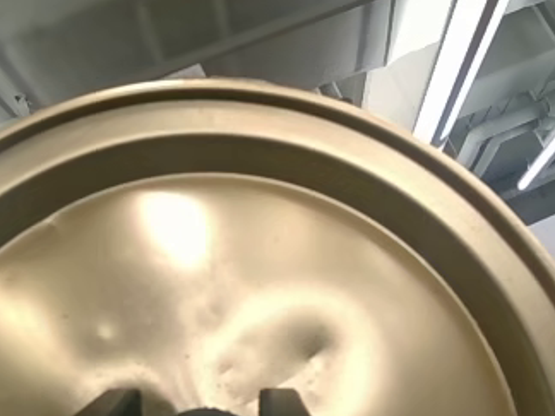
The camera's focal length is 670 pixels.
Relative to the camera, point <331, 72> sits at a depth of 195.3 cm.
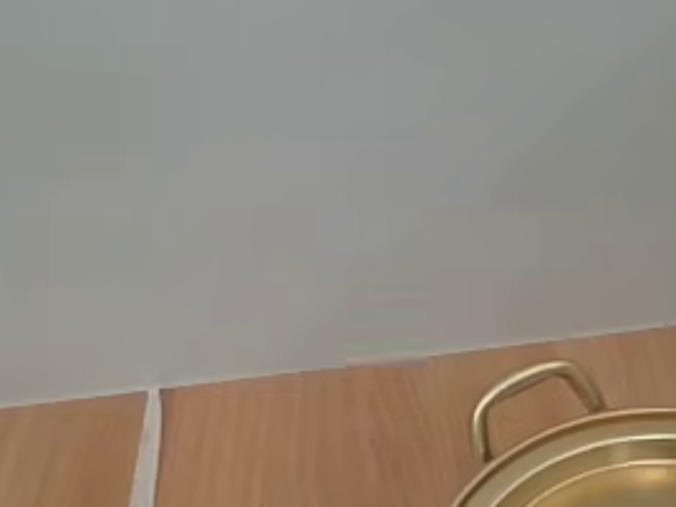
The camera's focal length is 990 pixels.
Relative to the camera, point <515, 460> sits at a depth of 34.3 cm.
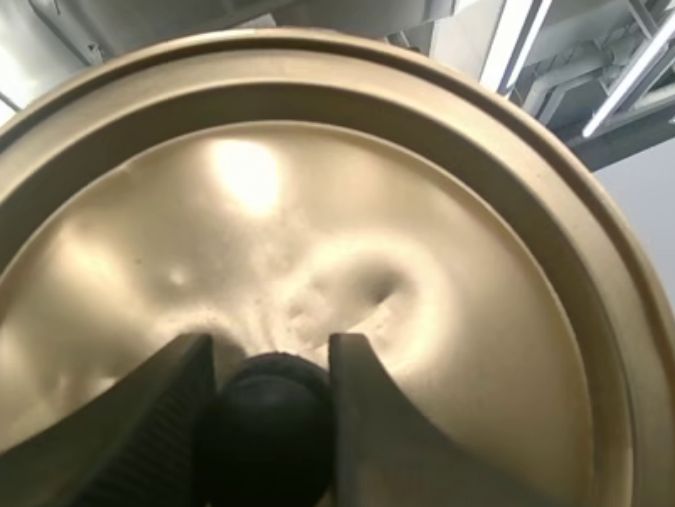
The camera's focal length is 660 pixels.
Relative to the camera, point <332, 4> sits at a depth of 173.0 cm.
